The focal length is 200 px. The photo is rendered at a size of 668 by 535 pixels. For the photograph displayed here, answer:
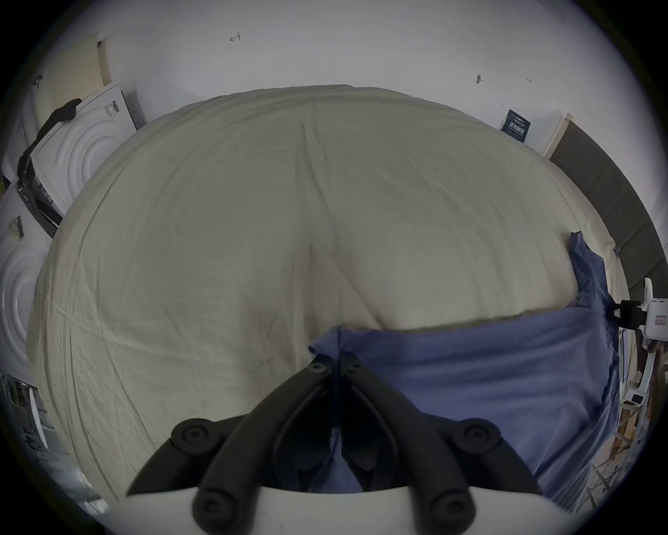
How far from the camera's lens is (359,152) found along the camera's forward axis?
221mm

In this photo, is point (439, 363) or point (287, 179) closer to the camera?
point (439, 363)

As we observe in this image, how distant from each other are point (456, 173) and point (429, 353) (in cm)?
23.6

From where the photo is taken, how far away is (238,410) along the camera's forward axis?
9.3cm

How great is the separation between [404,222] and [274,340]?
14.0cm

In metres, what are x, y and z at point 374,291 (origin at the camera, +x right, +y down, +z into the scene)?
(0.028, 0.016, 0.134)

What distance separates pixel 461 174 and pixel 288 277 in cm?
26.3

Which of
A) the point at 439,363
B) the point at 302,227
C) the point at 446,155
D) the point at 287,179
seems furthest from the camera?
the point at 446,155

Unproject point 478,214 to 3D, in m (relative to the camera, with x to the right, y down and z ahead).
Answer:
(0.164, -0.061, 0.180)

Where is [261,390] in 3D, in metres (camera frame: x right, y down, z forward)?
(-0.044, 0.074, 0.101)

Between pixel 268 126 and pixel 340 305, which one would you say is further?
pixel 268 126

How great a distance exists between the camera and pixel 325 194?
178 mm

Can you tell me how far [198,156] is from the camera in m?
0.22

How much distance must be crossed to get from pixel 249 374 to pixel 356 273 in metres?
0.10

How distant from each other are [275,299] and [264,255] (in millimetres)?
37

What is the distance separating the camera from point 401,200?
178 millimetres

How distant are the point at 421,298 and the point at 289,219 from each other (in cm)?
12.3

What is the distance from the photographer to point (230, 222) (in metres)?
0.16

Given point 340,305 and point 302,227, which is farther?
point 302,227

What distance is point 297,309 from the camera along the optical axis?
12.6 cm

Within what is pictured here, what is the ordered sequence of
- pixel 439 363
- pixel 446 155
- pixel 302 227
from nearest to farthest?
pixel 439 363 < pixel 302 227 < pixel 446 155

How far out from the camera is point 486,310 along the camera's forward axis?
12.7cm

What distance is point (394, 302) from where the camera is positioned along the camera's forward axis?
5.11 inches
